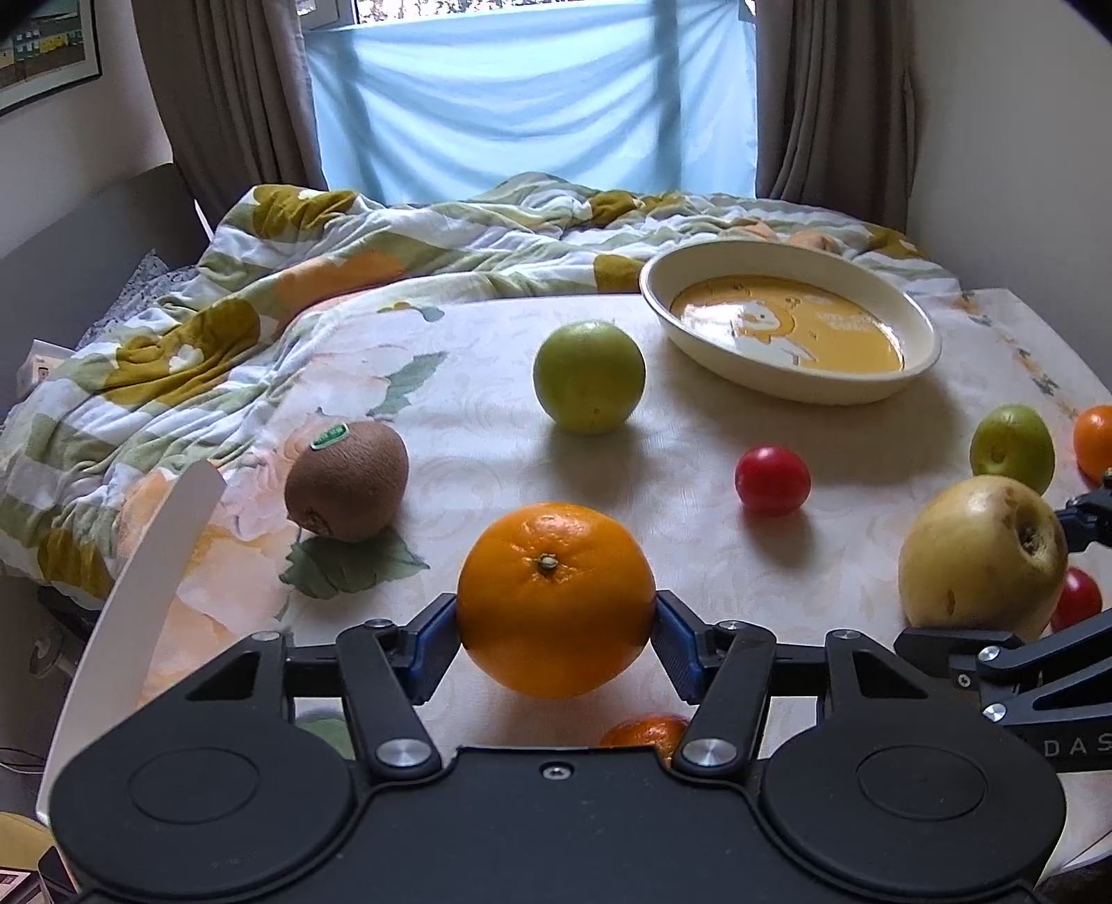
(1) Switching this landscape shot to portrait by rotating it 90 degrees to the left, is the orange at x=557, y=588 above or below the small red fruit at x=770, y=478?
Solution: below
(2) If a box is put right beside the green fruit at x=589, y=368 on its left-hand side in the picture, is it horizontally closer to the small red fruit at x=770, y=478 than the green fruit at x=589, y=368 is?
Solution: no
